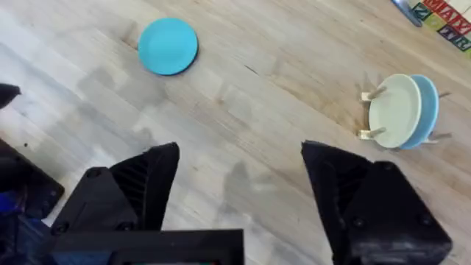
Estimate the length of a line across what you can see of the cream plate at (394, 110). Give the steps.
True span ≈ 11.5 cm
Edge pixels: (378, 144), (411, 78)
Span in the image = √((411 − 378)² + (144 − 78)²) = 74 px
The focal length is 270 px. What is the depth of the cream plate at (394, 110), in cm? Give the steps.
Distance from the camera = focal length × true span ÷ span in the image = 270 × 11.5 ÷ 74 = 42.0 cm
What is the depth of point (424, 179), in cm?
46.4
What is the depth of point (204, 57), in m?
0.516
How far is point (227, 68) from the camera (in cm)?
51.1
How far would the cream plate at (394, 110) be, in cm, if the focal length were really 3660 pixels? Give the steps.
Distance from the camera = focal length × true span ÷ span in the image = 3660 × 11.5 ÷ 74 = 568.8 cm
